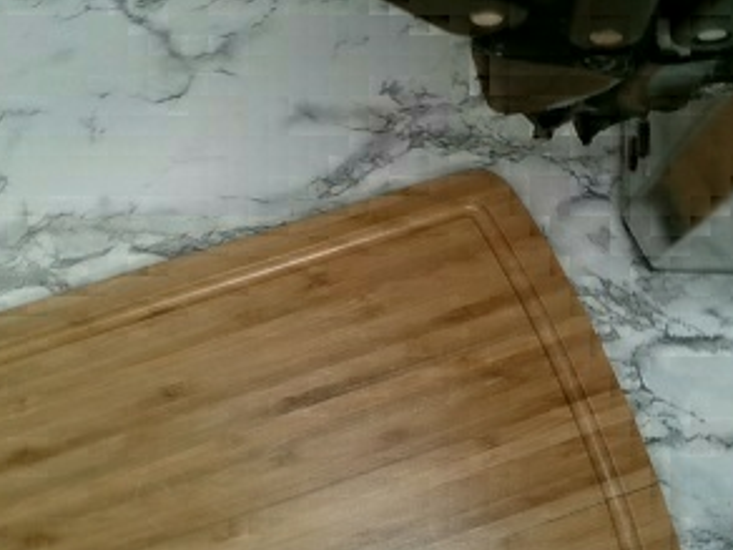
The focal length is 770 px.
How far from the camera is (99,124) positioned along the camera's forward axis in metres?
0.42

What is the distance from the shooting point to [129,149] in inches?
16.27

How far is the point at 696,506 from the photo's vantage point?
35.0 cm

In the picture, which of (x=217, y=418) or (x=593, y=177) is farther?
(x=593, y=177)

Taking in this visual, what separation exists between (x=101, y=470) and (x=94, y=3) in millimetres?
250

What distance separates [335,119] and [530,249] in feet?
0.41

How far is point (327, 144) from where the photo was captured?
1.333 feet

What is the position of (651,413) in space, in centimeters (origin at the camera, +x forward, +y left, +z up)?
(36.1, -13.6, -6.6)

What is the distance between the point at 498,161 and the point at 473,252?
0.06m

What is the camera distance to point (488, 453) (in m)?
0.34

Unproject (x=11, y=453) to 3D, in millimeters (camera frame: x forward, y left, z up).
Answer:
(361, 157, -79)

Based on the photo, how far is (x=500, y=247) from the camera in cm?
36.8

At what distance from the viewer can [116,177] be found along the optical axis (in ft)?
1.34

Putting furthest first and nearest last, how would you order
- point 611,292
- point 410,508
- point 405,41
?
point 405,41
point 611,292
point 410,508

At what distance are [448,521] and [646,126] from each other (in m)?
0.19

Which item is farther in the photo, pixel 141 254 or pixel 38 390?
pixel 141 254

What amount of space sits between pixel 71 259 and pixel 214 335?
0.09m

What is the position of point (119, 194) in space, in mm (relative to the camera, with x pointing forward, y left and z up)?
(407, 125, 41)

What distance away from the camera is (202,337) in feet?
1.20

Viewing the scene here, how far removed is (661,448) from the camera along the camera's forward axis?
357 millimetres

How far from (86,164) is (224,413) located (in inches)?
6.05

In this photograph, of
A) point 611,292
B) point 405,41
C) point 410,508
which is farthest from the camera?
point 405,41

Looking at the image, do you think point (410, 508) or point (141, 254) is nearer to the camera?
point (410, 508)
